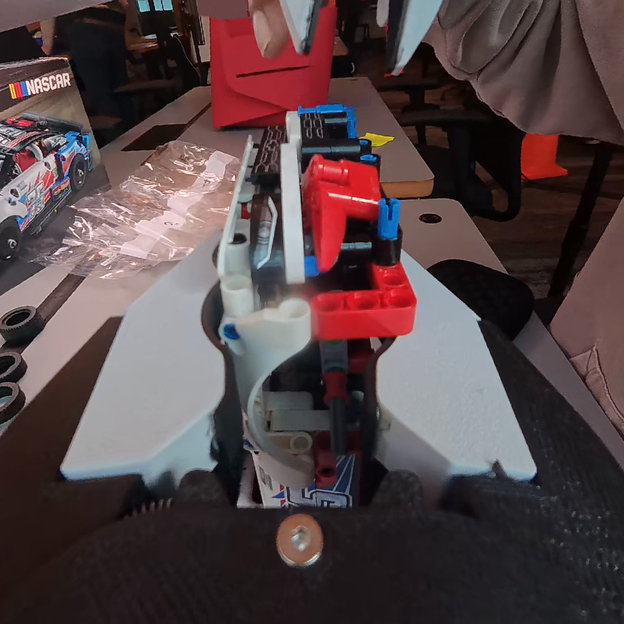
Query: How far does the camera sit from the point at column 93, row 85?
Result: 231.7 centimeters
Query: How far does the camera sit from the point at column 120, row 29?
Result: 234.0 centimeters
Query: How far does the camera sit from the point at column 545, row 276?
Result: 167.1 centimeters
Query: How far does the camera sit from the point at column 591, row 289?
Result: 37.5 centimeters
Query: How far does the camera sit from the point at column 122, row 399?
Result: 7.4 centimeters
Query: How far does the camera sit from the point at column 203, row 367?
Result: 8.1 centimeters
